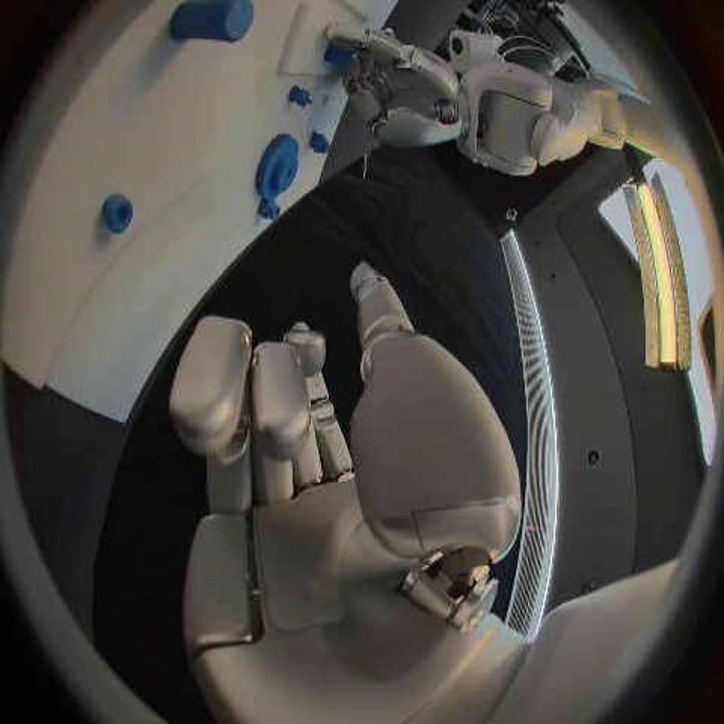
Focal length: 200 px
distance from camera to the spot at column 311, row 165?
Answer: The camera is 244 mm from the spot at column 311, row 165.
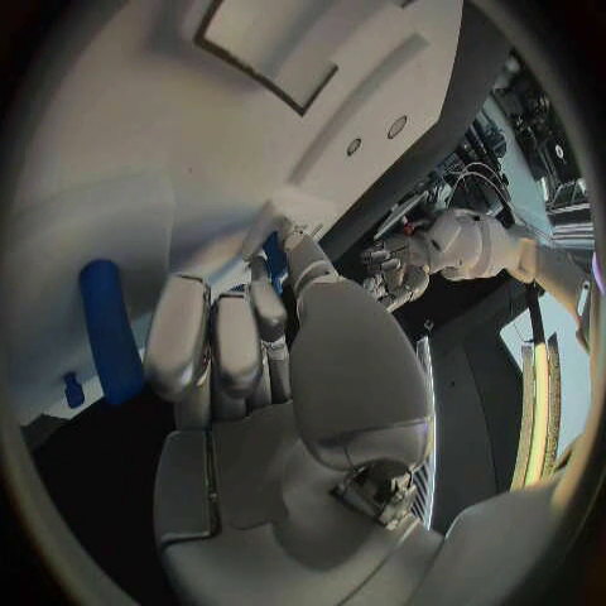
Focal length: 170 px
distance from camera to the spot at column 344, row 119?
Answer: The camera is 71 mm from the spot at column 344, row 119.
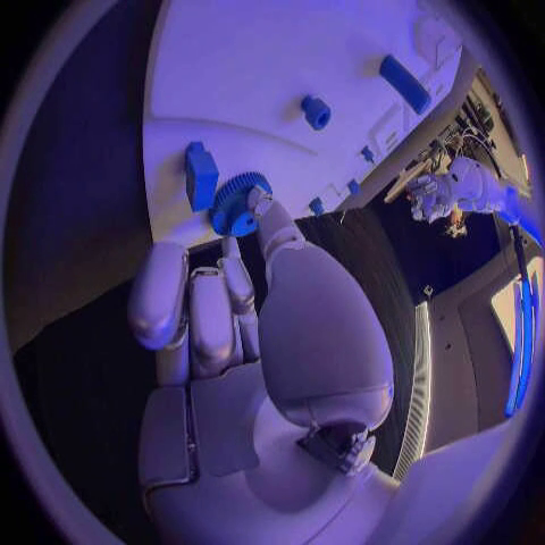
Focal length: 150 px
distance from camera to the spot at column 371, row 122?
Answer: The camera is 117 mm from the spot at column 371, row 122.
